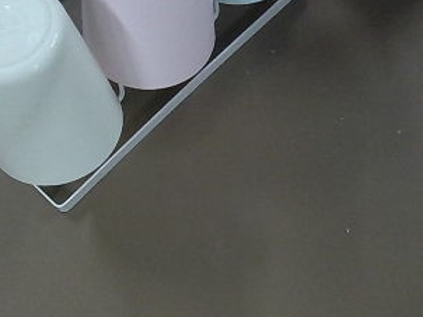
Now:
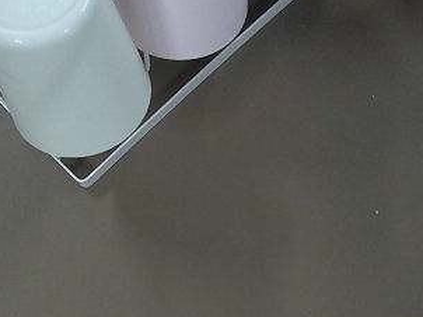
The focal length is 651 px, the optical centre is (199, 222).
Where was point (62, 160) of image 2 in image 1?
[40, 187]
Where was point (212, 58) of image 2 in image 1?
[183, 85]
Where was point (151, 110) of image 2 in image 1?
[126, 136]
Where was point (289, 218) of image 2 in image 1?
[262, 238]
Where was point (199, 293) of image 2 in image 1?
[176, 313]
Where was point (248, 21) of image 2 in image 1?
[217, 50]
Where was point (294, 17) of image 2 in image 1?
[264, 43]
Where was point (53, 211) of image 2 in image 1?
[33, 235]
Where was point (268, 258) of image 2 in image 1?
[242, 278]
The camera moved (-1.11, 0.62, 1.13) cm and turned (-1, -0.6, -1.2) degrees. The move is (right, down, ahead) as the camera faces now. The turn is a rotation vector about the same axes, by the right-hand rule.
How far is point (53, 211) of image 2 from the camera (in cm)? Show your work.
In image 1: (33, 235)
Lens distortion: small
Without the rotation = (33, 235) rotated by (1, 0.6, 1.2) degrees = (40, 220)
Parallax in x = 40 - 53 = -13 px
Pixels from centre = 40 - 199 = -159 px
Depth = (focal length * move right - pixels from centre * move ahead) / parallax = (651 * (-1.11) - (-159) * 1.13) / (-13) = (-722.61 - (-179.67)) / (-13) = -542.94 / (-13) = 41.8 cm
